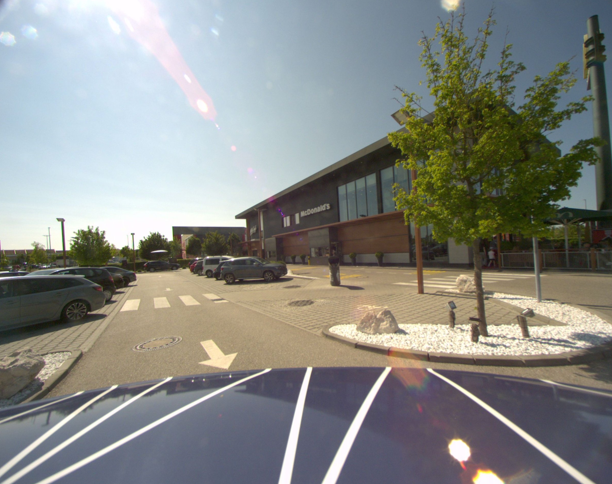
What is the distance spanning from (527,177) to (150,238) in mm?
46751

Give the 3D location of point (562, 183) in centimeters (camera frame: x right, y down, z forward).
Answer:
(342, -77, 307)

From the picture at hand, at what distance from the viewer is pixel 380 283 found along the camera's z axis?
11.5 meters

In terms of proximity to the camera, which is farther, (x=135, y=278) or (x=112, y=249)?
(x=112, y=249)

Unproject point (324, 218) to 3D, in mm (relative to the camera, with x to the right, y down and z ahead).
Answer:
(2015, -2550, 25341)

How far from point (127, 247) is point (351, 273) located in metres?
85.1

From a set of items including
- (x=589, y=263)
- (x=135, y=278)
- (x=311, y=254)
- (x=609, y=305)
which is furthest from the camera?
(x=311, y=254)

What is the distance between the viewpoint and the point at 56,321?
21.1ft

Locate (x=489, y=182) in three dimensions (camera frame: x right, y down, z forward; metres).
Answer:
(2.81, -0.90, 3.54)

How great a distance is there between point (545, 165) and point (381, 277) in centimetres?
1144

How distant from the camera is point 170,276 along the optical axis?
25.6 m

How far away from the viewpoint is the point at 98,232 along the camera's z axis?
23212mm

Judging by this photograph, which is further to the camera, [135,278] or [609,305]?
[135,278]

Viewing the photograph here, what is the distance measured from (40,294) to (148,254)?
122 feet

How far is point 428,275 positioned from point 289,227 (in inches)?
845

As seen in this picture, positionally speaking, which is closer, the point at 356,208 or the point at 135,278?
the point at 135,278

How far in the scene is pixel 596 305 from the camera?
5383 mm

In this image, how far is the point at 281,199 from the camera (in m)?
31.2

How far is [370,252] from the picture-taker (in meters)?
20.1

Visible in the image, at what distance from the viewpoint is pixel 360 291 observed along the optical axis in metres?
9.52

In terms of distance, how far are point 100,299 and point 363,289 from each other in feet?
30.9

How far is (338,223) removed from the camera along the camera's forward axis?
924 inches

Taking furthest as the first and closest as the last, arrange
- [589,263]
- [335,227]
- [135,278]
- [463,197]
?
[335,227] → [135,278] → [589,263] → [463,197]
